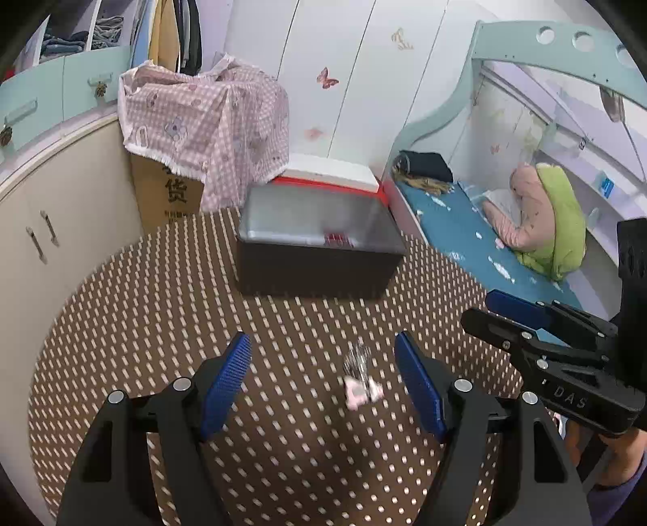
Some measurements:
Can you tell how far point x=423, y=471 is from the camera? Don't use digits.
one hundred thirty-six millimetres
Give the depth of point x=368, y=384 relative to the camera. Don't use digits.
one hundred seventy-nine millimetres
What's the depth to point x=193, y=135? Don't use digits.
six hundred thirteen millimetres
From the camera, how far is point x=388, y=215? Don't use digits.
two hundred forty-eight millimetres
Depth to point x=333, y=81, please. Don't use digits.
one thousand one hundred twenty-seven millimetres
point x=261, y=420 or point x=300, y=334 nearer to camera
point x=261, y=420
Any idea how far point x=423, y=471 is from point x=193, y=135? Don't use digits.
eight hundred eighty-eight millimetres
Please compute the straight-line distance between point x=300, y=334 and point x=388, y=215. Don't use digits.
one hundred forty-seven millimetres
